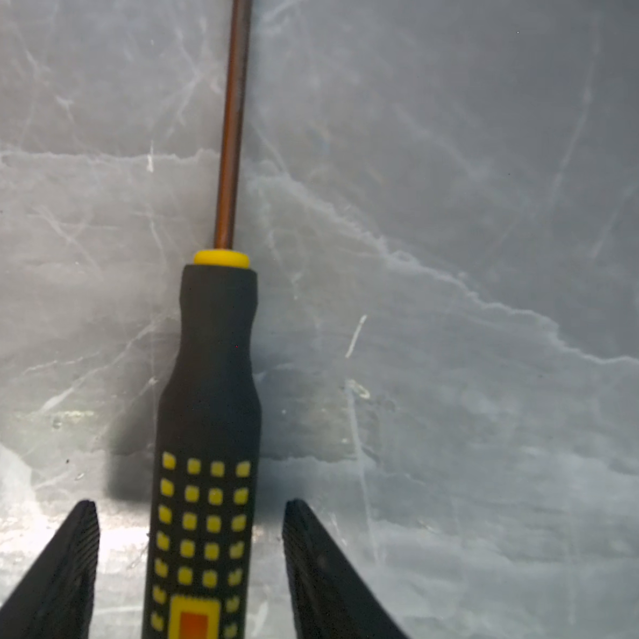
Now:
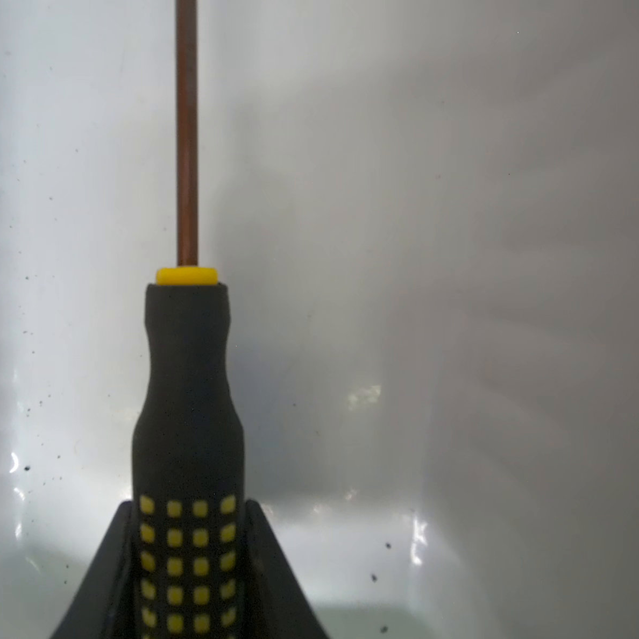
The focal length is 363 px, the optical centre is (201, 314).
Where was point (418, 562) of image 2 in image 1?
out of view
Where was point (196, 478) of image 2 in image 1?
moved
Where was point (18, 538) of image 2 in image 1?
out of view
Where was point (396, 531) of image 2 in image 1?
out of view
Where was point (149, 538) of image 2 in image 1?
on the gripper
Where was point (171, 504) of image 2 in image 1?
moved
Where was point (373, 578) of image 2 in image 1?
out of view
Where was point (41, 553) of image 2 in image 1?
out of view
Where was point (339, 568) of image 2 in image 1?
out of view
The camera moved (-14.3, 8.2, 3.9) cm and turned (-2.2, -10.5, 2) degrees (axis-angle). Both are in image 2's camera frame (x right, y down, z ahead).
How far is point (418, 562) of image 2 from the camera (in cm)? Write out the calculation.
Match in image 1: out of view, so can't triangulate
Estimated depth ≈ 10.4 cm
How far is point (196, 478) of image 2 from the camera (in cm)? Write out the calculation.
Match in image 1: it moved, so can't triangulate
Estimated depth ≈ 7.1 cm
